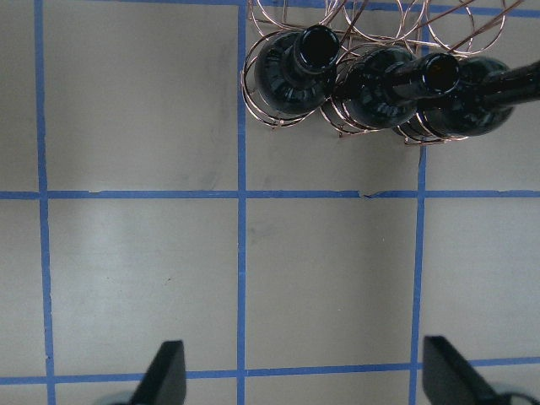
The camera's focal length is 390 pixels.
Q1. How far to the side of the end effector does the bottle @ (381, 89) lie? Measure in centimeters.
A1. Laterally, the bottle @ (381, 89) lies away from the gripper tips by 7.8 cm right.

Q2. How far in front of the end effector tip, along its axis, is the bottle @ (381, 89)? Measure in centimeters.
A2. The forward distance from the fingertips along the gripper's axis to the bottle @ (381, 89) is 17.5 cm.

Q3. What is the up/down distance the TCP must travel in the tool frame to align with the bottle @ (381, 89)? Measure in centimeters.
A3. In the gripper's frame, the bottle @ (381, 89) sits relative to its pointing line, up or down, at 13.7 cm up.

